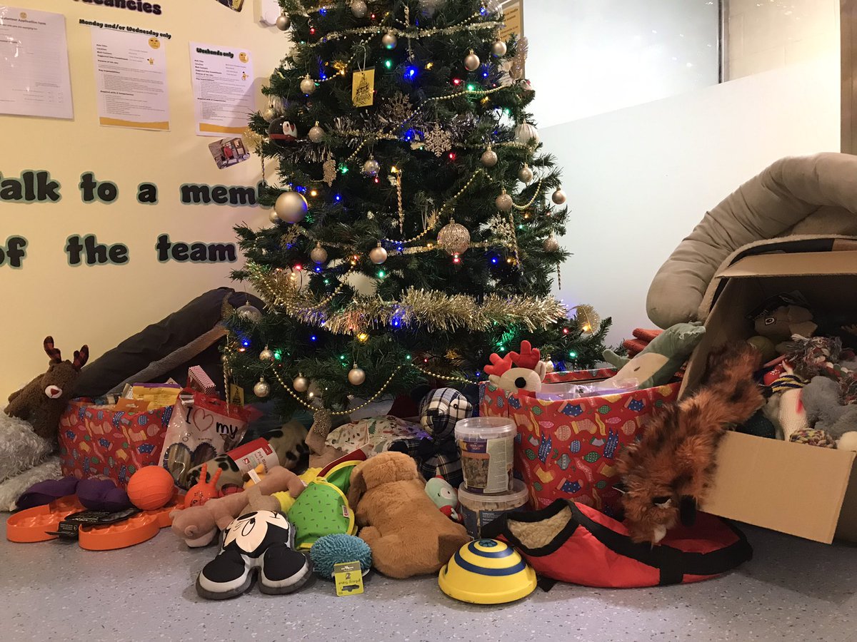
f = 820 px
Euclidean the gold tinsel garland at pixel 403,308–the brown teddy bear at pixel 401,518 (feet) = 1.9
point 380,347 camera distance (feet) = 6.5
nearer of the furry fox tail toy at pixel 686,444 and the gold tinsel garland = furry fox tail toy
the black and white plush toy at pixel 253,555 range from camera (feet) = 5.0
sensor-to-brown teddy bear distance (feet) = 5.2
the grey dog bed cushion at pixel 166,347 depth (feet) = 7.8
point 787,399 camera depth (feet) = 4.8
